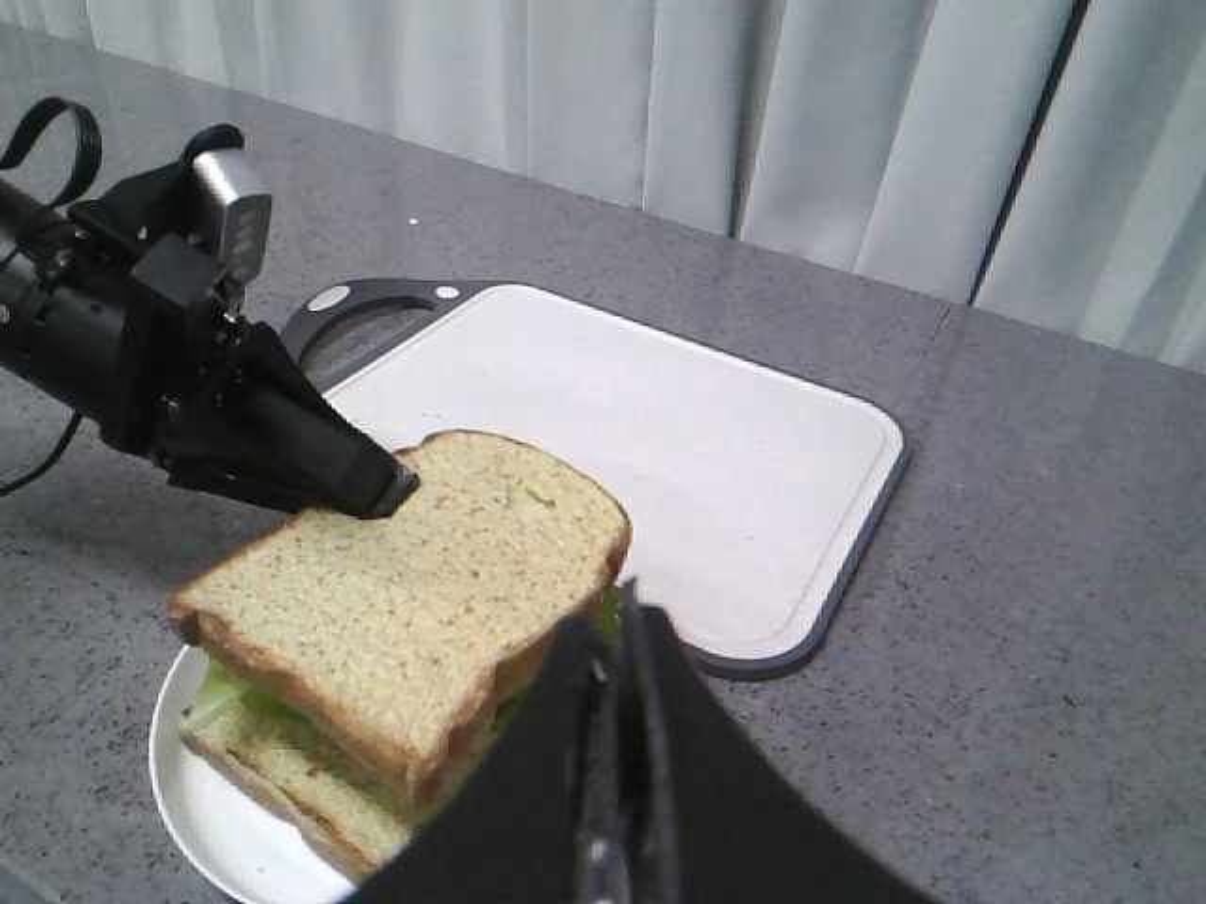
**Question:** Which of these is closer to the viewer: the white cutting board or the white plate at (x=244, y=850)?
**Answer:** the white plate

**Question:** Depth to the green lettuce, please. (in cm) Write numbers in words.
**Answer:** thirty-five centimetres

